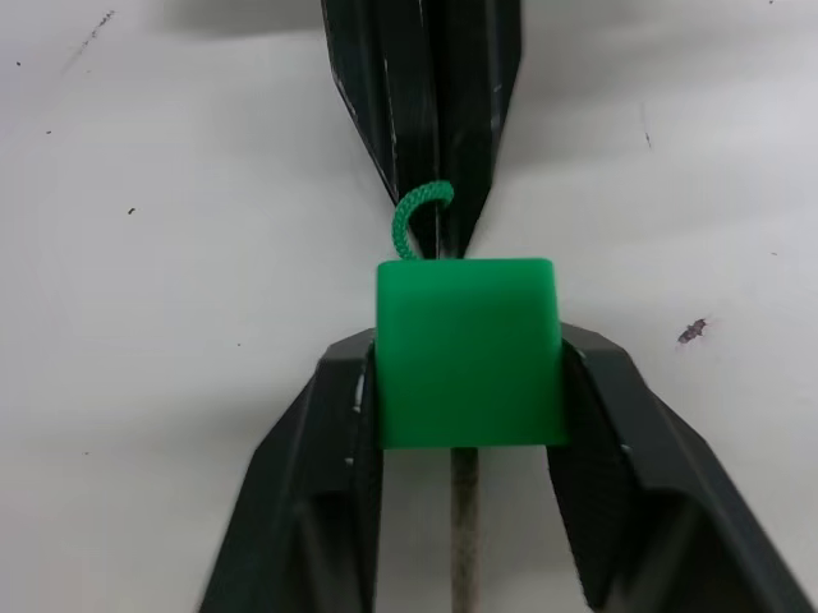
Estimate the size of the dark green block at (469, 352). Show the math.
Physical size ≈ 2.9 cm
Edges: (467, 261), (472, 446)
Size in pixels = √((472 − 467)² + (446 − 261)²) = 185 px
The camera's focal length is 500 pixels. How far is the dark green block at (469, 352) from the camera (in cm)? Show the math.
Distance from the camera = focal length × physical size / size in pixels = 500 × 2.9 / 185 = 7.8 cm
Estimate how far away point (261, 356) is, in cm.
9.9
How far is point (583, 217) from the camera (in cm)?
10.6
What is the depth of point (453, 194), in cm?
9.3
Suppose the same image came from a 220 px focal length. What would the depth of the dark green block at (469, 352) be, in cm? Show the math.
Distance from the camera = focal length × physical size / size in pixels = 220 × 2.9 / 185 = 3.4 cm
